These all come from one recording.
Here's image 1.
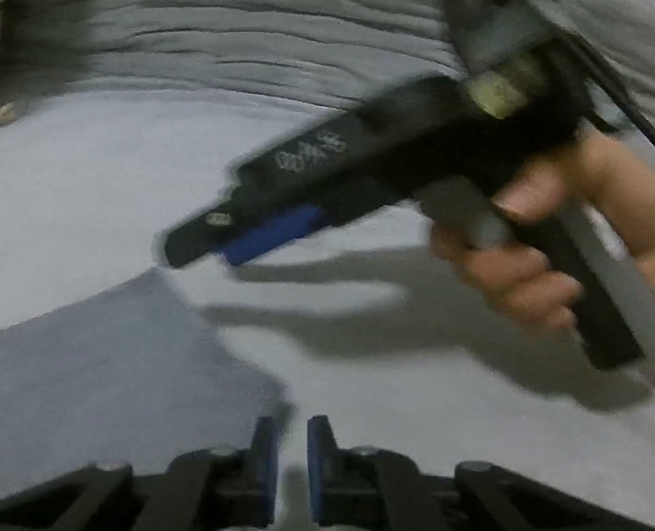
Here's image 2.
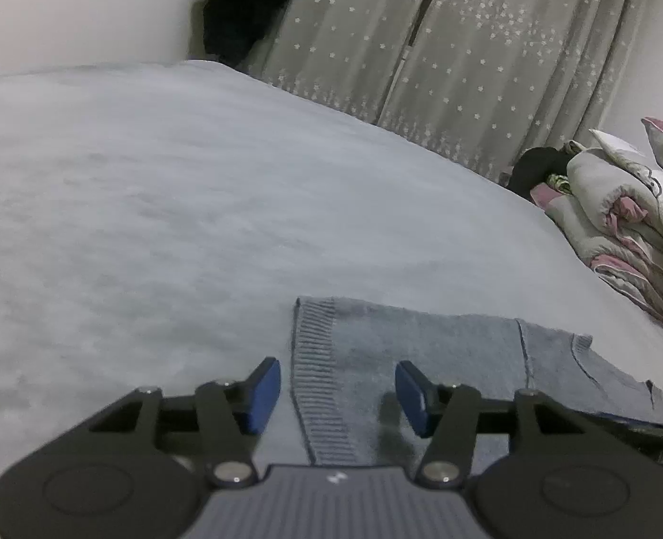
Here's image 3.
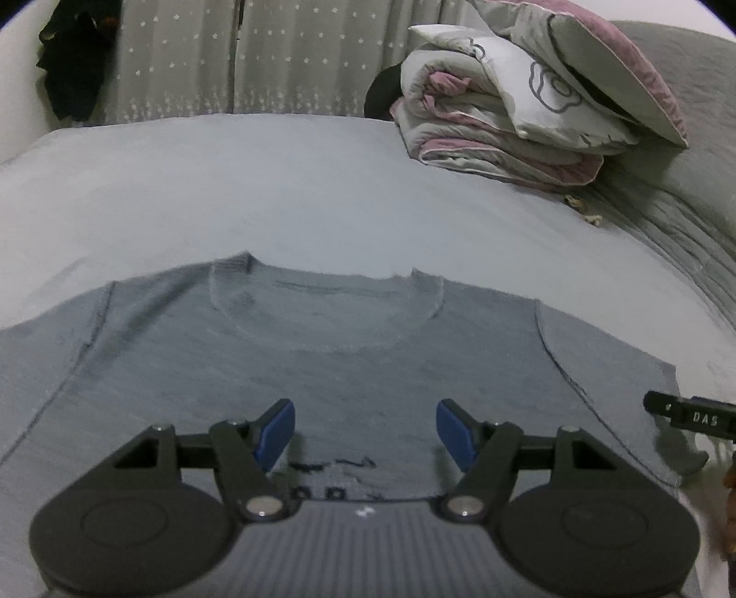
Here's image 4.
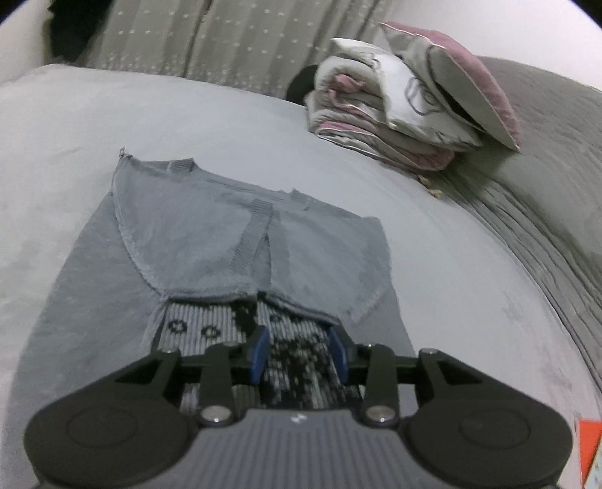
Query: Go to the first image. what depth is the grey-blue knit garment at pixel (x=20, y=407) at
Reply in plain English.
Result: It's roughly 187 millimeters from the lens.
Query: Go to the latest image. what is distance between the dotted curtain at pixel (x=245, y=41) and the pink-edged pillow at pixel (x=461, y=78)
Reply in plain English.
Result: Looks like 1773 millimeters.
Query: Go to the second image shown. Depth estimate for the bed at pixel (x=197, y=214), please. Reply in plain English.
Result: That's 236 millimeters.
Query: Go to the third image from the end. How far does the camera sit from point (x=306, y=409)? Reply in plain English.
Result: Approximately 133 millimeters.
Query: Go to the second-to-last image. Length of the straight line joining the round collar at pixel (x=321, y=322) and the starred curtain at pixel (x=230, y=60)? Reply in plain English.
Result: approx 2092 millimeters
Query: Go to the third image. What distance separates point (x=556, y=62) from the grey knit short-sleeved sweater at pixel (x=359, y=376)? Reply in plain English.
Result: That's roughly 692 millimeters.
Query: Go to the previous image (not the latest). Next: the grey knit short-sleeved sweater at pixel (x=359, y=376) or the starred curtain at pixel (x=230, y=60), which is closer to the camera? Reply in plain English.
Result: Going with the grey knit short-sleeved sweater.
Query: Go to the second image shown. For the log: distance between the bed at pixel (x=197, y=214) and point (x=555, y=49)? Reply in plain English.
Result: Straight line: 2339 millimeters.
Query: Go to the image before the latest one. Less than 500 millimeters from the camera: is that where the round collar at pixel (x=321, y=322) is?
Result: Yes.
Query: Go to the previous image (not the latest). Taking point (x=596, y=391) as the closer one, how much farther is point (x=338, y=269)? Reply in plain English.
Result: Point (x=338, y=269) sits 73 millimeters further back.
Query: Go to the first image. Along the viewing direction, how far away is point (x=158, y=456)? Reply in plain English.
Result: Looks like 179 millimeters.
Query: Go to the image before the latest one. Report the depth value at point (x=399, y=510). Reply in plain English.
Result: About 60 millimeters.
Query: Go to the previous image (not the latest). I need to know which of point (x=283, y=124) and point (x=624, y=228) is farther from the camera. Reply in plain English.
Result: Point (x=283, y=124) sits farther back.
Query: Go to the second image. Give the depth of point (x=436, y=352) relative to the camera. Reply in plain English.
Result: 189 millimeters.
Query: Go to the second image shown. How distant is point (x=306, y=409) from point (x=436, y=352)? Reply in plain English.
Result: Estimated: 89 millimeters.
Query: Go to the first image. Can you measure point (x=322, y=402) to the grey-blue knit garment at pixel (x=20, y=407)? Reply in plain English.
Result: Approximately 132 millimeters.
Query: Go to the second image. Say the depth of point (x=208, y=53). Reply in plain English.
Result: Roughly 1699 millimeters from the viewpoint.
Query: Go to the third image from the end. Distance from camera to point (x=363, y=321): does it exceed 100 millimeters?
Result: Yes.
